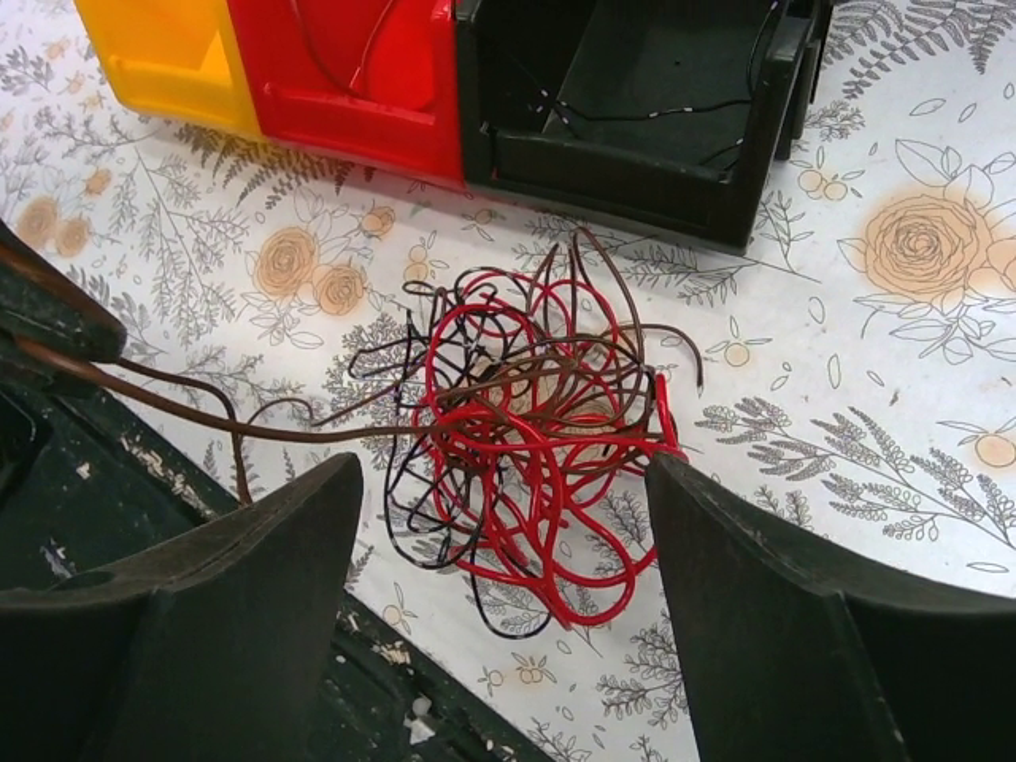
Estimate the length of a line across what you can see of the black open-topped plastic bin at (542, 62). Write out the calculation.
Actual size ≈ 12.6 cm
Edges: (462, 127), (802, 127)
Size in the image = 802 - 462 = 340 px
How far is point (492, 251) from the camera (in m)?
0.29
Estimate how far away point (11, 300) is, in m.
0.08
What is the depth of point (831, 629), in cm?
6.5
